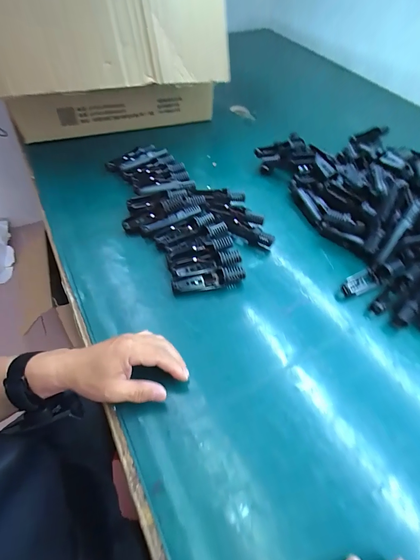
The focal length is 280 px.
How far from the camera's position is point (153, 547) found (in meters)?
0.28

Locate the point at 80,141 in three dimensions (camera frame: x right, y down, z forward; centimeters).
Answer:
(-33.3, -35.7, 71.8)

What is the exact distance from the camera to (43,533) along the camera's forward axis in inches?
11.14

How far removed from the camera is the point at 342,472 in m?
0.32

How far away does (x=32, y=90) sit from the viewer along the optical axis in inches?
19.44

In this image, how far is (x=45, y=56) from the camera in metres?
0.40

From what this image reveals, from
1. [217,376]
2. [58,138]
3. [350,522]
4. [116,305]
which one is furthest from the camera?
[58,138]

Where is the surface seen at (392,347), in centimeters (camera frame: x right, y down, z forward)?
(28.3, 10.5, 43.2)

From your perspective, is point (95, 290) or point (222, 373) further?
point (95, 290)

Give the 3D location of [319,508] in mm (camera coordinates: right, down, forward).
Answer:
(116, 243, 297)

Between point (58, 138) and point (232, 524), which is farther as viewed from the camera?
point (58, 138)

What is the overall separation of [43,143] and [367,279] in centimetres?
81.1

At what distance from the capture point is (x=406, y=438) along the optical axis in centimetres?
35.8

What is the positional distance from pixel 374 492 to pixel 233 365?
8.30 inches

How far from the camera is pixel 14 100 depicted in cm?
61.2

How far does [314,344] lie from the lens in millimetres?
426

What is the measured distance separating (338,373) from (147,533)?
30.4 cm

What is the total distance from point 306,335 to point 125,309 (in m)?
0.29

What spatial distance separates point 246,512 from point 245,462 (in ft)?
0.15

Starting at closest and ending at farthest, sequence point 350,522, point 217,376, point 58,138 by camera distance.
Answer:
1. point 350,522
2. point 217,376
3. point 58,138

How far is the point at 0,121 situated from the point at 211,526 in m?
1.32

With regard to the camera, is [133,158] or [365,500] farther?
[133,158]

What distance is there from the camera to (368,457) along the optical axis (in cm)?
34.3
